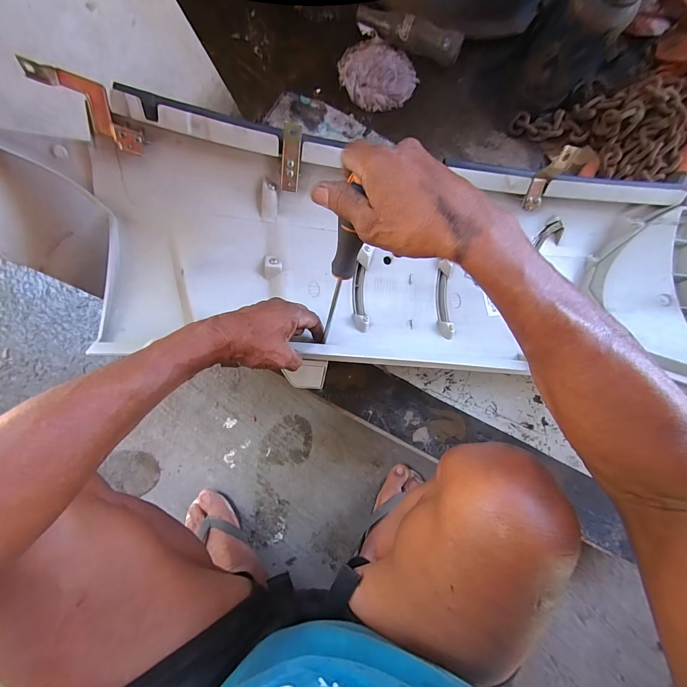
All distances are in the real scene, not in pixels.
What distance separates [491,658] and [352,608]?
155 millimetres

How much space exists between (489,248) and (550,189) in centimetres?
38.2

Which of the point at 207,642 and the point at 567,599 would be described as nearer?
the point at 207,642

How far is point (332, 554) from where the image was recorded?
58.8cm

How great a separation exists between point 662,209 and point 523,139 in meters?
0.287

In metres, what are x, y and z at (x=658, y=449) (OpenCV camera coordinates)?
(0.198, 0.067, 0.206)

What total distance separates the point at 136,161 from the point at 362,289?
0.328 meters

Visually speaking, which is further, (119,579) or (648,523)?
(119,579)

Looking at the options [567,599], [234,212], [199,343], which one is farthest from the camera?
[567,599]

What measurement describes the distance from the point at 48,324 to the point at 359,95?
722mm

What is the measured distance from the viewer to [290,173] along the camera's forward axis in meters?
0.430

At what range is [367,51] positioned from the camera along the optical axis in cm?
65.0

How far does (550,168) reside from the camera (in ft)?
1.491

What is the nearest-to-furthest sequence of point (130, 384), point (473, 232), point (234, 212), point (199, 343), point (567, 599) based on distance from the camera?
point (473, 232), point (130, 384), point (199, 343), point (234, 212), point (567, 599)

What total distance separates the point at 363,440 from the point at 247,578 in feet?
0.912

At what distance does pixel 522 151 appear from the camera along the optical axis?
667 millimetres

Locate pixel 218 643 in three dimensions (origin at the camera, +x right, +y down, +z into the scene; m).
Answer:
(-0.129, 0.309, 0.337)

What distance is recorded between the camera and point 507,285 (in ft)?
0.714

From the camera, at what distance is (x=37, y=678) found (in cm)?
24.3

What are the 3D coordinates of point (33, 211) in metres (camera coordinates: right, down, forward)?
(-0.414, -0.176, 0.437)

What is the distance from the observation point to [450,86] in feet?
2.194

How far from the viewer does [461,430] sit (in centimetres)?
56.3

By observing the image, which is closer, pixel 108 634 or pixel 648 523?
pixel 648 523
